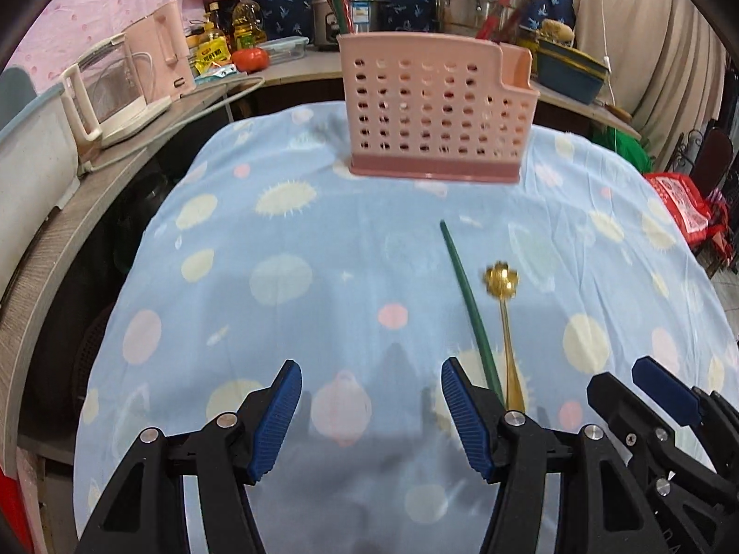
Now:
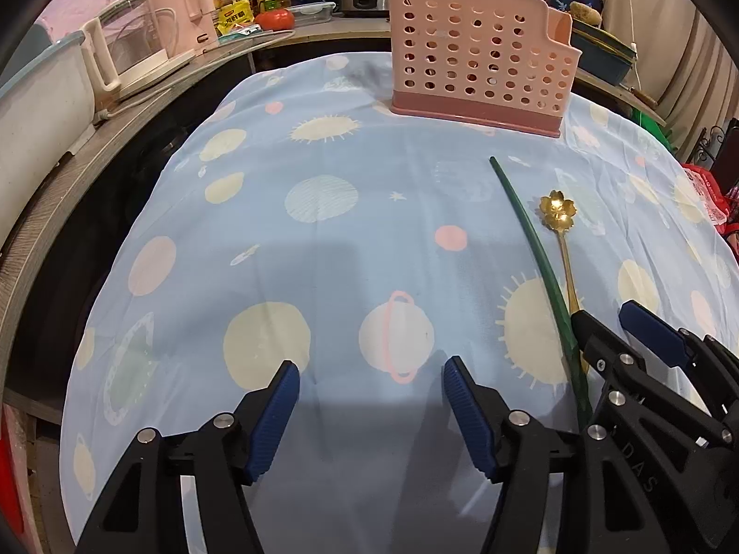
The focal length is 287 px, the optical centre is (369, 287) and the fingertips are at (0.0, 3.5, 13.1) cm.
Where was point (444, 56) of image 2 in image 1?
[397, 115]
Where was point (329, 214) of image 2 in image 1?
[287, 297]
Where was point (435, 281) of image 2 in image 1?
[376, 360]
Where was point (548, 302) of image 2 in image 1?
[482, 372]
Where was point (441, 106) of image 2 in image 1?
[397, 166]
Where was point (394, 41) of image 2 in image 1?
[348, 104]
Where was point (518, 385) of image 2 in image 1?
[446, 447]
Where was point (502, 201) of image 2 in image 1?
[447, 272]
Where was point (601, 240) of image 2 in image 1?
[549, 297]
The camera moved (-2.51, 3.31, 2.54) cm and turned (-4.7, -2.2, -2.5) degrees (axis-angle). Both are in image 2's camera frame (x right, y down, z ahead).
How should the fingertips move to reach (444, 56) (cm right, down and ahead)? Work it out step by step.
Same point in image 1: (397, 115)
Lens distortion: too large to triangulate
Estimated depth ≈ 18.4 cm
Right of the camera ≈ 6.6 cm
Down from the camera ≈ -20.3 cm
Offset = (right, down, depth) - fingertips = (6.6, -20.3, 18.4) - (0.0, 3.5, 13.1) = (6.6, -23.8, 5.3) cm
If I closed now, would that point be between the fingertips? no
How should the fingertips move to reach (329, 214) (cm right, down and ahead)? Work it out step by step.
Same point in image 1: (287, 297)
Lens distortion: small
Without the rotation = (287, 297) rotated by (4.7, 2.2, 2.5) degrees = (299, 270)
Disparity in y = 270 - 214 = 56 px
Pixels from centre = 270 - 287 = -17 px
Depth = (focal length · move down - pixels from centre · move ahead) / disparity = (287 · 3.31 - (-17) · 2.54) / 56 = (949.97 - (-43.18)) / 56 = 993.15 / 56 = 17.7 cm
Right of the camera ≈ -2.6 cm
Down from the camera ≈ -4.6 cm
Offset = (right, down, depth) - fingertips = (-2.6, -4.6, 17.7) - (0.0, 3.5, 13.1) = (-2.6, -8.1, 4.6) cm
If I closed now, would that point be between the fingertips? no
